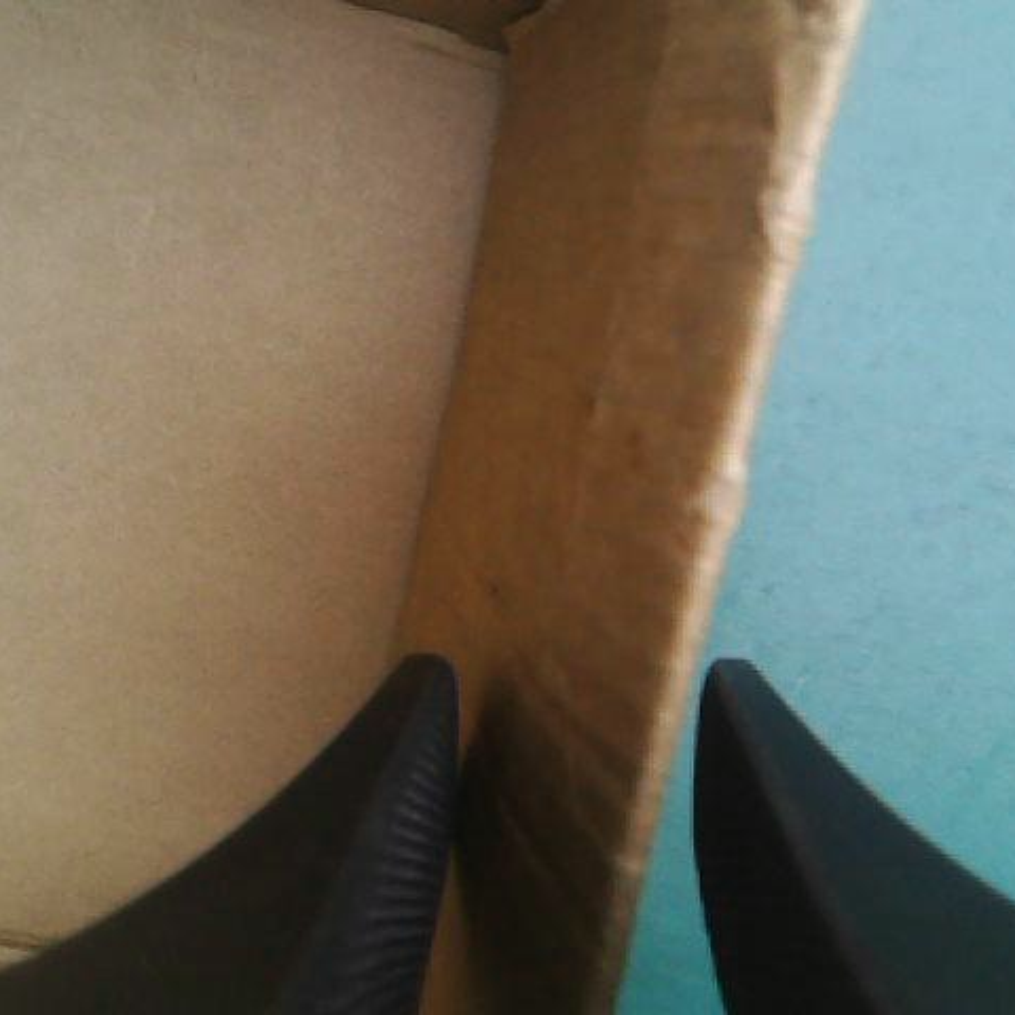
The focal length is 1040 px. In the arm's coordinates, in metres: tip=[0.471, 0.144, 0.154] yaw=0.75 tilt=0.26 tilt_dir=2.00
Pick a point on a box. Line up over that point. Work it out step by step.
Box: pixel (330, 333)
Going straight down, the gripper lands at: (577, 733)
Error right in the image ≈ -0.037 m
Error up in the image ≈ 0.045 m
Image right, in the arm's axes = (cos(yaw), sin(yaw)) = (cos(0.75), sin(0.75)) = (0.732, 0.682)
Image up, in the arm's axes = (-sin(yaw), cos(yaw)) = (-0.682, 0.732)
Move = error right · image right + error up · image up = -0.037 · (0.732, 0.682) + 0.045 · (-0.682, 0.732) = (-0.058, 0.008) m
Goal = tip + move = (0.471, 0.144) + (-0.058, 0.008) = (0.413, 0.152) m
Length of the move = √((-0.058)² + 0.008²) = 0.059 m
Lined up to begin with (within 0.02 m)? 0.059 ≥ 0.02, so no
